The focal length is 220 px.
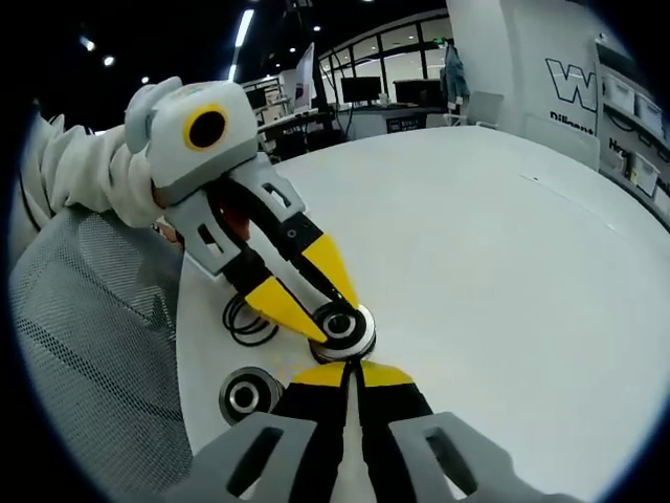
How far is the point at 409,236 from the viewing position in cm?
21.1

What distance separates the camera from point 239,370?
0.360ft

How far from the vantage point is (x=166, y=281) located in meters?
0.215

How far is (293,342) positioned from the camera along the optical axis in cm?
14.2

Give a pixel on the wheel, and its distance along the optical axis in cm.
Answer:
(345, 327), 12.4 cm

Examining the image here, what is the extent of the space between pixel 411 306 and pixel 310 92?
0.721 m

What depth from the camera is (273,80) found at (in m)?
4.059

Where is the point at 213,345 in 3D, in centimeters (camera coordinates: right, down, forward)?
(-10.6, 7.0, 14.5)

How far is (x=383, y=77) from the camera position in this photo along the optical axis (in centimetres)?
310.3

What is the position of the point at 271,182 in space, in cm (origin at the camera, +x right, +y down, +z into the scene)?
(-5.0, -5.1, 14.1)

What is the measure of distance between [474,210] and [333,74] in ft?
18.420

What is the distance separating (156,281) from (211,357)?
0.151 metres

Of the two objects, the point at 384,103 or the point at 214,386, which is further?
the point at 384,103

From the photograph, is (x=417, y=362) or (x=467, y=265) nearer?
(x=417, y=362)

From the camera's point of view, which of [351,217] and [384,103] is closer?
[351,217]

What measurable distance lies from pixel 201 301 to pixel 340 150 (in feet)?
1.590

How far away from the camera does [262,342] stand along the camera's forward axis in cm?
14.4

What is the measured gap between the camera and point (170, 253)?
0.816 ft
